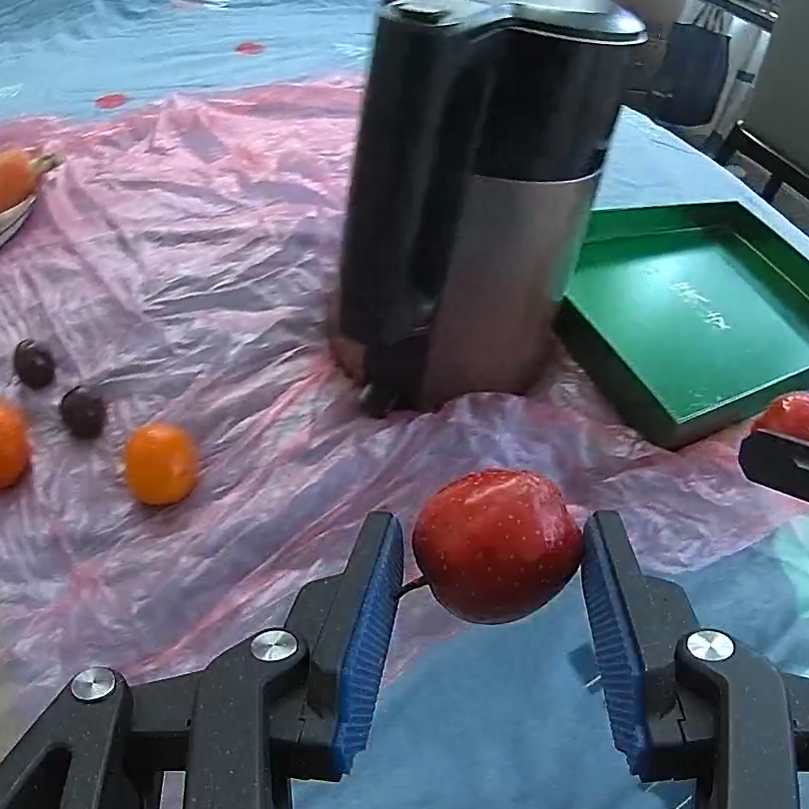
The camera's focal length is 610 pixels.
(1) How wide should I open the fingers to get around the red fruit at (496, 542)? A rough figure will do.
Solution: 0.03 metres
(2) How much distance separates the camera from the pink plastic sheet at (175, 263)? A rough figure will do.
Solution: 0.37 metres
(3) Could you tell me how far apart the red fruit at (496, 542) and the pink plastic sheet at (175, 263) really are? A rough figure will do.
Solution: 0.36 metres
